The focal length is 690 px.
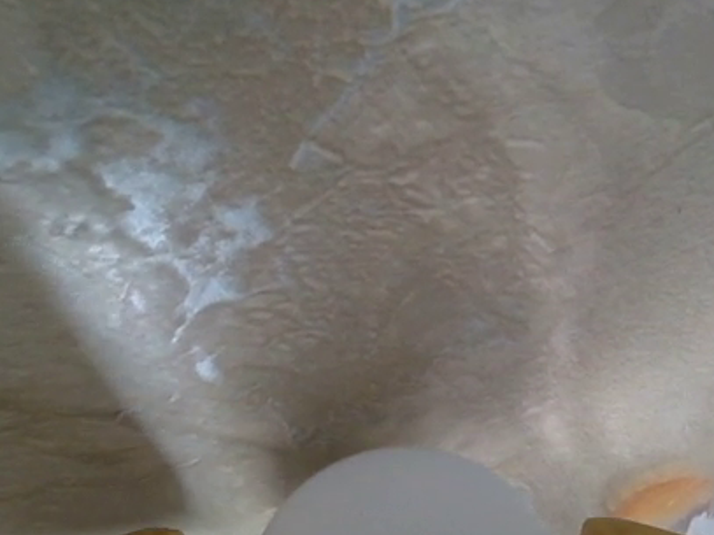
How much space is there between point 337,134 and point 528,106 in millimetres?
20

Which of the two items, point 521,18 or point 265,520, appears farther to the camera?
point 265,520

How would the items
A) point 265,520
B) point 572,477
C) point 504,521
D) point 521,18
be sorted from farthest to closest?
1. point 572,477
2. point 265,520
3. point 504,521
4. point 521,18

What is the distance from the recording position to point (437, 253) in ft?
0.26

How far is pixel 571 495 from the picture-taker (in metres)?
0.14

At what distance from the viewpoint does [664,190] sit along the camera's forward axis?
0.08 metres

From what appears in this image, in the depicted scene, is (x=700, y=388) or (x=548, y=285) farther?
(x=700, y=388)

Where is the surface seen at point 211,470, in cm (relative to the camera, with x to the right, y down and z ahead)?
(-2.0, 2.8, 9.2)

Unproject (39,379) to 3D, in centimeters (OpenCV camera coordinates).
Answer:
(-3.4, 1.2, 7.2)

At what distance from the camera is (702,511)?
0.14 m

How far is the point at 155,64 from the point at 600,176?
51 millimetres

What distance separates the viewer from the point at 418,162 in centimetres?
6.9

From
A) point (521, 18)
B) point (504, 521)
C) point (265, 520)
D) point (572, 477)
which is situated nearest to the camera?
point (521, 18)

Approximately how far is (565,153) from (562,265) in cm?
1.8

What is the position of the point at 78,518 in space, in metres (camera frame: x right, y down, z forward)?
(-0.037, 0.033, 0.089)

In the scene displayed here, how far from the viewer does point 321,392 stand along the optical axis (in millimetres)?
88

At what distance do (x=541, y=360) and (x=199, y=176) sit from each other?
0.196ft

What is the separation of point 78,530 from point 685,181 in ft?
0.30

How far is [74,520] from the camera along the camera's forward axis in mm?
89

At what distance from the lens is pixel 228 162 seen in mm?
63

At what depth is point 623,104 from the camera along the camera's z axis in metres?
0.07

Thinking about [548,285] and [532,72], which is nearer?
[532,72]
